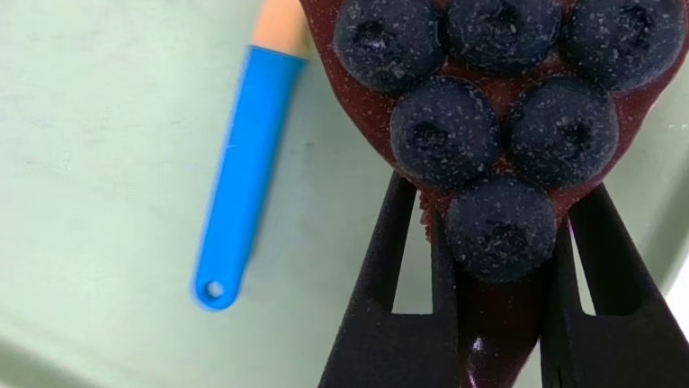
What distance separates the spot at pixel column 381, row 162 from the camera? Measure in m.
roughly 0.177 metres

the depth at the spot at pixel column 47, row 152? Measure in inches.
roughly 8.3 inches

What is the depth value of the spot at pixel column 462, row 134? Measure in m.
roughly 0.081 metres

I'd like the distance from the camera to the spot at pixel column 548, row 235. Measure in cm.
roughly 8.6 centimetres

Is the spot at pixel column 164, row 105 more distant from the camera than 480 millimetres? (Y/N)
N

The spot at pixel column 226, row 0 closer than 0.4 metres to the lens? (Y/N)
Y

